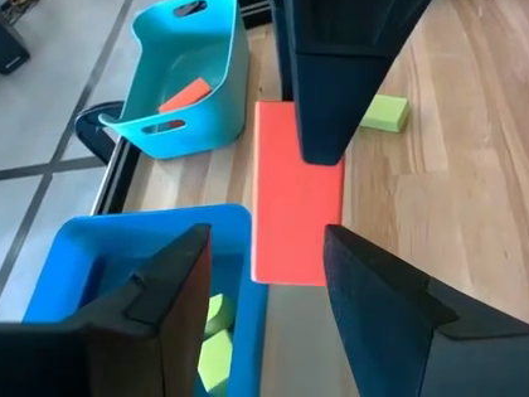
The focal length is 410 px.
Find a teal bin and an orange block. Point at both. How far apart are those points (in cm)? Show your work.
Teal bin: pixel (188, 29), depth ≈ 53.3 cm
Orange block: pixel (297, 187), depth ≈ 13.3 cm
Difference across the image ≈ 21.0 cm
Depth difference = 53.3 − 13.3 = 40.0 cm
Straight-line distance = √(difference across the image² + depth difference²) = √(21.0² + 40.0²) = 45.2 cm
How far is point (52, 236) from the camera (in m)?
1.777
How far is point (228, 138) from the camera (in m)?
0.427
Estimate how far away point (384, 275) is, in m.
0.075
